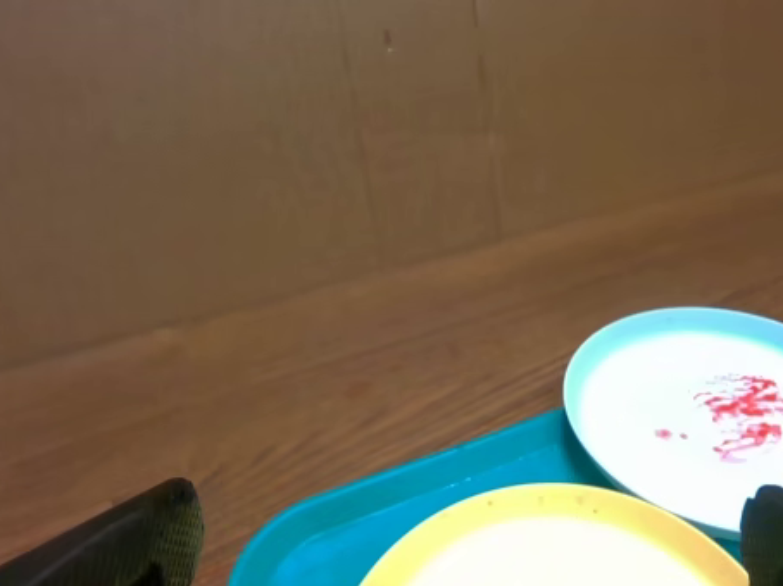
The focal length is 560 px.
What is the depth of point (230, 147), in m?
0.54
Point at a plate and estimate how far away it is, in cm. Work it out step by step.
Pixel: (557, 550)
Edges: (387, 552), (725, 552)
Size in the image = 725 - 387 = 338 px
True size ≈ 15.8 cm
Distance from the camera = focal length · true size / size in the image = 560 · 15.8 / 338 = 26.2 cm
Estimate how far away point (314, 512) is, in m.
0.31
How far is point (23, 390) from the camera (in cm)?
49.7
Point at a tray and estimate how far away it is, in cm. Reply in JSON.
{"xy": [311, 554], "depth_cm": 30.2}
